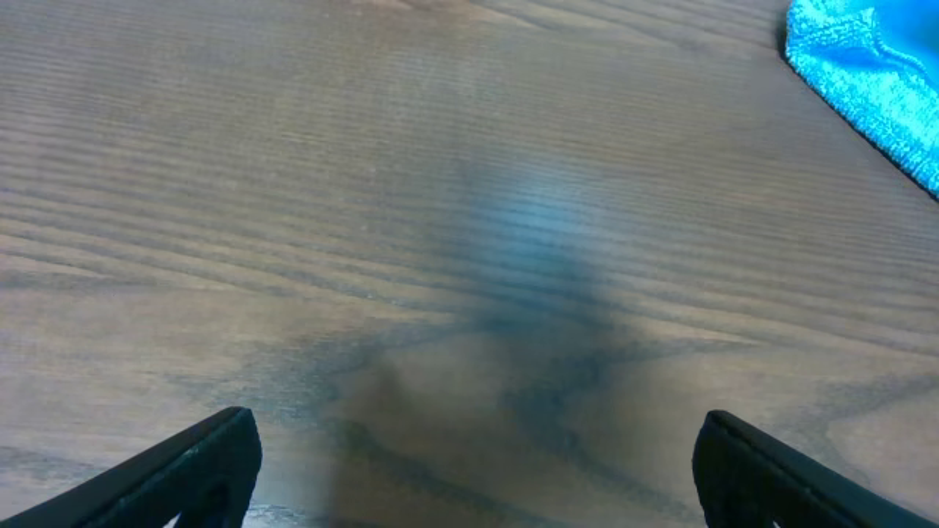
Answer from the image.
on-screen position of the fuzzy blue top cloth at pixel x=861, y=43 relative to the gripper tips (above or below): Above
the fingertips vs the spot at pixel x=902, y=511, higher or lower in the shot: Higher
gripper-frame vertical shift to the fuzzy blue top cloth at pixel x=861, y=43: Up: 6.7 cm
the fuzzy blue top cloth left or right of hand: Right
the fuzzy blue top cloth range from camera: 28.4 cm
